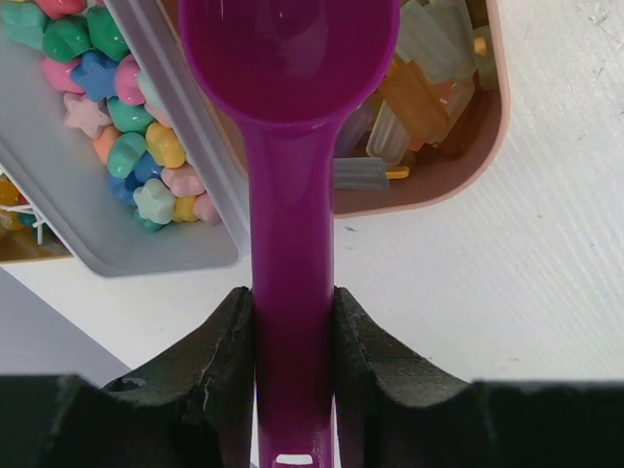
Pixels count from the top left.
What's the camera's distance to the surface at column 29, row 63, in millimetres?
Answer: approx. 215 mm
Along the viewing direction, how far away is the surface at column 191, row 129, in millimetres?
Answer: approx. 165 mm
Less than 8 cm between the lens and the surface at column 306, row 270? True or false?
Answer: false
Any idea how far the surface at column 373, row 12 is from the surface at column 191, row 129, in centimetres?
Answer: approx. 8.5 cm
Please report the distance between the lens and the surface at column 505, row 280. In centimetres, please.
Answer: approx. 23.8 cm
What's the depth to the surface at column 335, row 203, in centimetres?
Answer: approx. 19.1 cm
